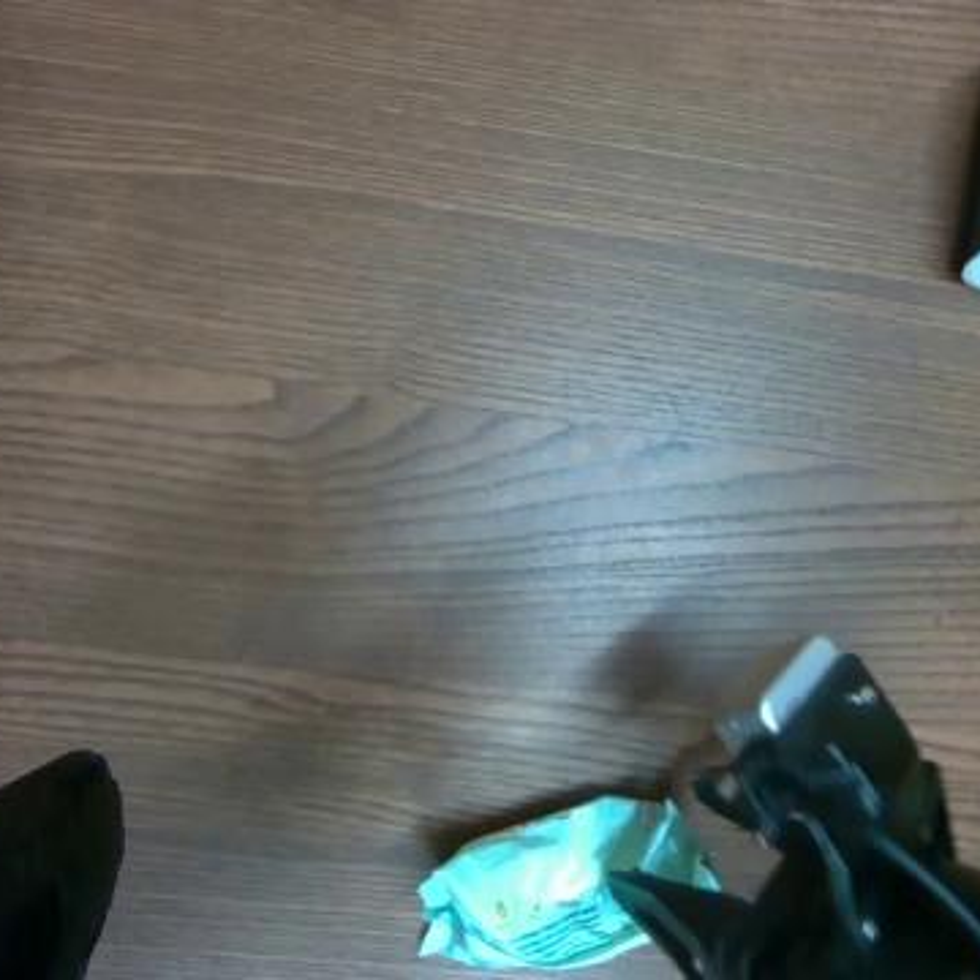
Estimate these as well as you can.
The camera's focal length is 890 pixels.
Counting only the direction the gripper points, the teal packet is ahead of the jaw tips by 16.4 cm.
The arm's lateral step to align the jaws with the teal packet is 1.9 cm to the left.
In the gripper's own frame, the teal packet's up/down displacement from the approach line is 22.2 cm down.
